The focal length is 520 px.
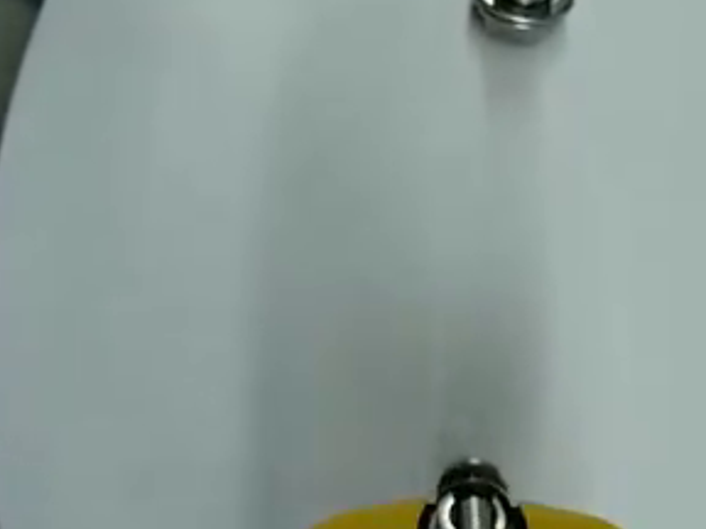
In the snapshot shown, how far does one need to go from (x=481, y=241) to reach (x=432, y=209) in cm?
1.8

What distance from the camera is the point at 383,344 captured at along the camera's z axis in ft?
0.506

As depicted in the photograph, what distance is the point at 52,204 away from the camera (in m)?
0.187

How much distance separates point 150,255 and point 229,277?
3.3 cm

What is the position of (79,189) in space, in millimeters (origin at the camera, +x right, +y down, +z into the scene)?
(-110, -29, 185)

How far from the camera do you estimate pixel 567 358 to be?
143 millimetres

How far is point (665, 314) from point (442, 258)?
2.87 inches

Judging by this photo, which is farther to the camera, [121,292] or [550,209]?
[121,292]

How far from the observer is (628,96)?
15.3 cm

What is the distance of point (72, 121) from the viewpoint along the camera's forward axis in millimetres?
192

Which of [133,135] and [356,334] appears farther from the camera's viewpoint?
[133,135]

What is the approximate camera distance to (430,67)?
167 mm

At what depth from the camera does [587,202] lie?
0.492 ft

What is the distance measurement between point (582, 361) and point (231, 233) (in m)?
0.118

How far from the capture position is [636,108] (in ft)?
0.498

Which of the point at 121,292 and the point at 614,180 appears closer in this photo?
the point at 614,180

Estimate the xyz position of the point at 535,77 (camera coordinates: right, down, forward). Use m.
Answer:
(0.059, -0.064, 0.160)

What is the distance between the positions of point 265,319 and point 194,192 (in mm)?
52

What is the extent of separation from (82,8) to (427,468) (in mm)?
248

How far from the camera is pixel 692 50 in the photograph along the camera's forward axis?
15.1 cm

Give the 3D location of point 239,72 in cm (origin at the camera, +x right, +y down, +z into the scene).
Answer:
(-4.4, -7.0, 18.0)
